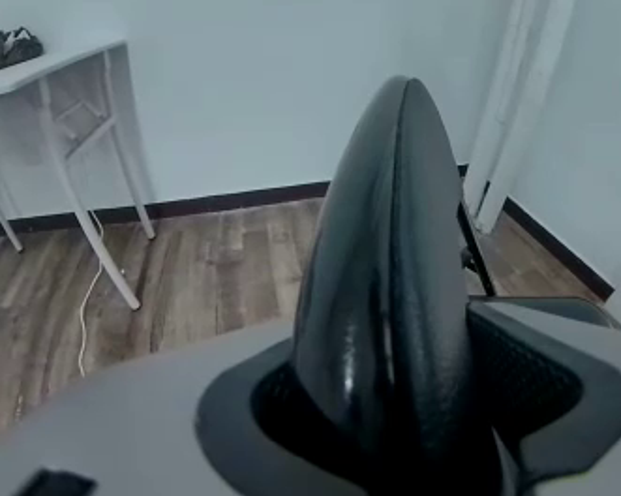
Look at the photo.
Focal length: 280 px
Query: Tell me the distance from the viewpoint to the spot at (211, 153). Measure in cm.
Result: Approximately 119.0cm.
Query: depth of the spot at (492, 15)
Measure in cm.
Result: Around 82.4cm.
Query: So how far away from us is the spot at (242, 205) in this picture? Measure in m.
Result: 1.381m or so.
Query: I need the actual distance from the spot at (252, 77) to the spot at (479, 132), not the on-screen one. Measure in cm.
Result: The distance is about 98.3cm.
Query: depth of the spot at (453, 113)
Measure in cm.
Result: Depth: 118.0cm.
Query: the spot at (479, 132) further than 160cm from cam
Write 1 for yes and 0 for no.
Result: 0
